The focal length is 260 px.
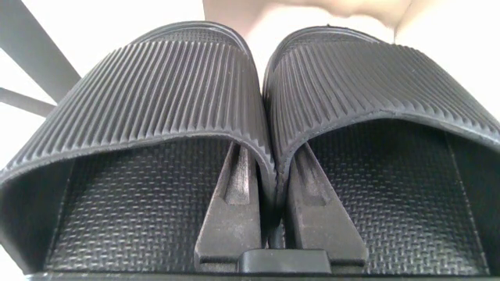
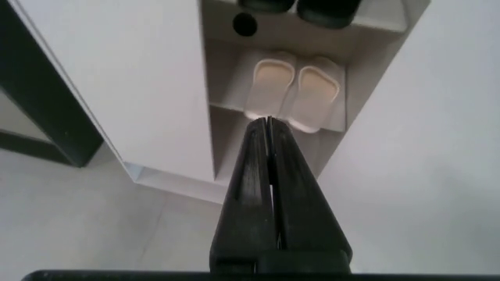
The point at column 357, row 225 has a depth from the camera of 77 cm.
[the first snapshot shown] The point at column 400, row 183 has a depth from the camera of 12 cm.
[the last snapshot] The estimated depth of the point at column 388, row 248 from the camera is 73 cm.
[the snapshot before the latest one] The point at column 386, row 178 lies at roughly 12 cm from the camera.
